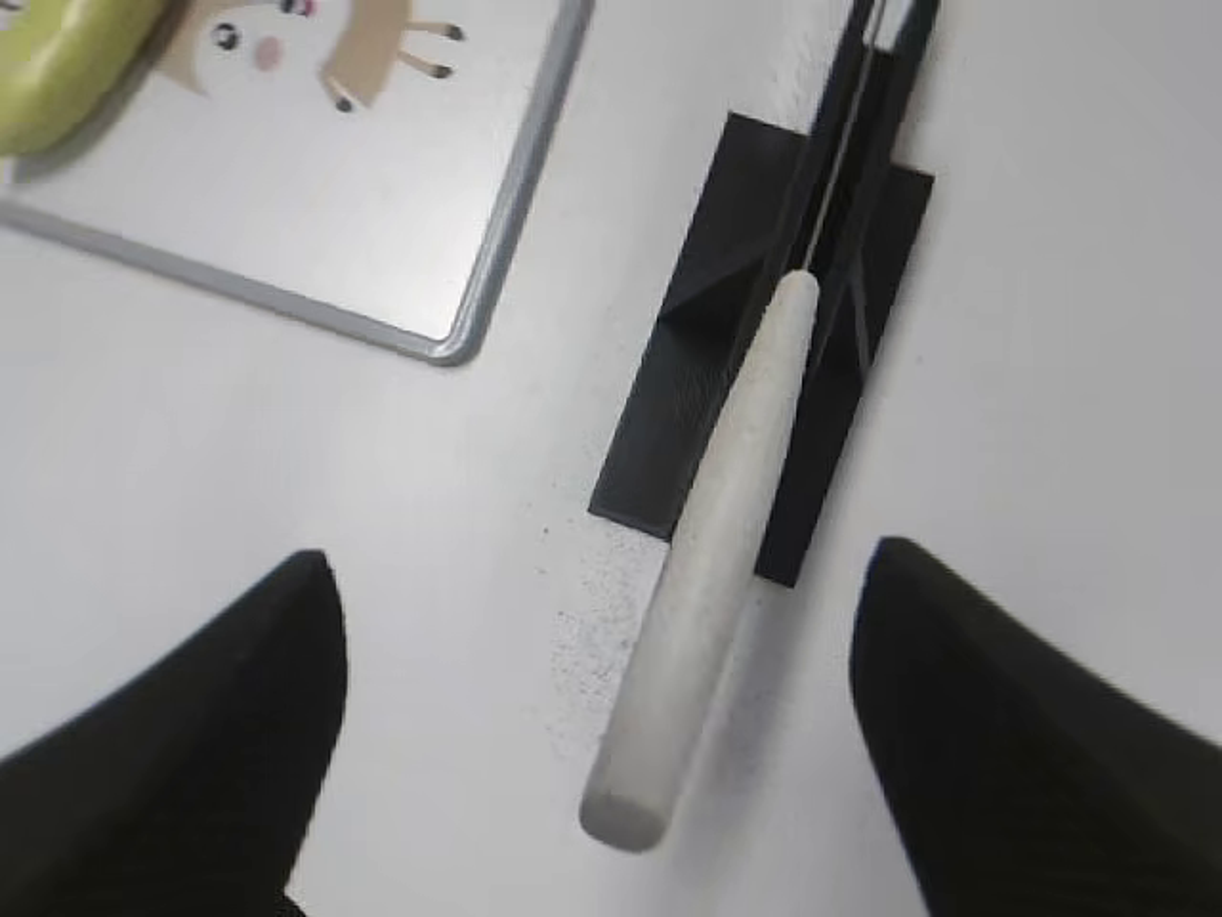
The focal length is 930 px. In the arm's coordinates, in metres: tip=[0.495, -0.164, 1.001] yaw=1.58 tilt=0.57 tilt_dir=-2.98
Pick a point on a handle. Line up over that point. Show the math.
Handle: at (690, 629)
Going straight down, the gripper lands at: (652, 573)
Error right in the image: about 0.011 m
Error up in the image: about -0.008 m
Image right, in the arm's axes = (cos(yaw), sin(yaw)) = (cos(1.58), sin(1.58)) = (-0.009, 1.000)
Image up, in the arm's axes = (-sin(yaw), cos(yaw)) = (-1.000, -0.009)
Move = error right * image right + error up * image up = 0.011 * (-0.009, 1.000) + (-0.008) * (-1.000, -0.009) = (0.008, 0.011) m
Target = tip + move = (0.495, -0.164) + (0.008, 0.011) = (0.503, -0.153) m
Length of the move = sqrt(0.008^2 + 0.011^2) = 0.014 m
Lined up to begin with (within 0.02 m)? 0.014 < 0.02, so yes
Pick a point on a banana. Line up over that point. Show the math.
Banana: at (65, 48)
Going straight down, the gripper lands at: (652, 573)
Error right in the image: about -0.206 m
Error up in the image: about 0.187 m
Image right, in the arm's axes = (cos(yaw), sin(yaw)) = (cos(1.58), sin(1.58)) = (-0.009, 1.000)
Image up, in the arm's axes = (-sin(yaw), cos(yaw)) = (-1.000, -0.009)
Move = error right * image right + error up * image up = -0.206 * (-0.009, 1.000) + 0.187 * (-1.000, -0.009) = (-0.185, -0.208) m
Target = tip + move = (0.495, -0.164) + (-0.185, -0.208) = (0.310, -0.372) m
Length of the move = sqrt((-0.185)^2 + (-0.208)^2) = 0.278 m
Lined up to begin with (within 0.02 m)? 0.278 >= 0.02, so no
